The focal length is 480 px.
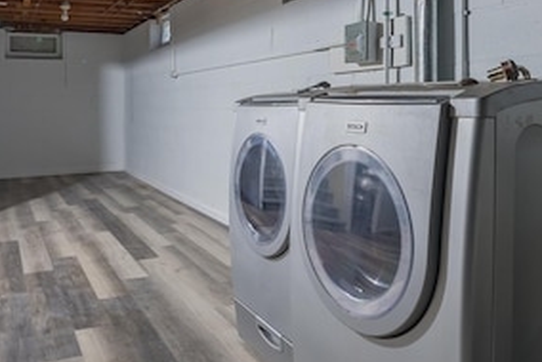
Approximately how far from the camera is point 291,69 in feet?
11.0

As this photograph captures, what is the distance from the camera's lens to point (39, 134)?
698 cm

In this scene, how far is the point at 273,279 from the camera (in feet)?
6.54

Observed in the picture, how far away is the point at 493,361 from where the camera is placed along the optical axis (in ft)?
3.80

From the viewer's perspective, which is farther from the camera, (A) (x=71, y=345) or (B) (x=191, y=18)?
(B) (x=191, y=18)

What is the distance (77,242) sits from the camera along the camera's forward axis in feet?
12.4

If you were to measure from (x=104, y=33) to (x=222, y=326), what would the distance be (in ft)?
20.3

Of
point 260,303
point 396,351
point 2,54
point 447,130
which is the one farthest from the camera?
point 2,54

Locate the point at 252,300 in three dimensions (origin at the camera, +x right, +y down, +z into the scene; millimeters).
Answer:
(-99, 487, 2163)

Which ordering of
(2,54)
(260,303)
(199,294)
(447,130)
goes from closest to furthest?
(447,130), (260,303), (199,294), (2,54)

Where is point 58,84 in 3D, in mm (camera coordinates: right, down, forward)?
(-3339, -1505, 7020)

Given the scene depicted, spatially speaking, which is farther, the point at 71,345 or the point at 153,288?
the point at 153,288

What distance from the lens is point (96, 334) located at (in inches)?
92.7

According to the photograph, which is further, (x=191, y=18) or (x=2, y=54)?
(x=2, y=54)

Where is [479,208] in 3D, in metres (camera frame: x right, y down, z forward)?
(0.42, 0.04, 1.08)

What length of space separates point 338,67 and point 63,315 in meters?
2.04

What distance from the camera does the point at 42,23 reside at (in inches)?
252

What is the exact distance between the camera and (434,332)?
118 centimetres

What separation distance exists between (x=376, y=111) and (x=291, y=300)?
0.79 metres

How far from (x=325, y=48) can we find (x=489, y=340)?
2169 mm

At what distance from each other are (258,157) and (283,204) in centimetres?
30

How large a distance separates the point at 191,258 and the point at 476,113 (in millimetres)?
2749

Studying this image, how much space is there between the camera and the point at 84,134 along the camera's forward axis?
7.34m
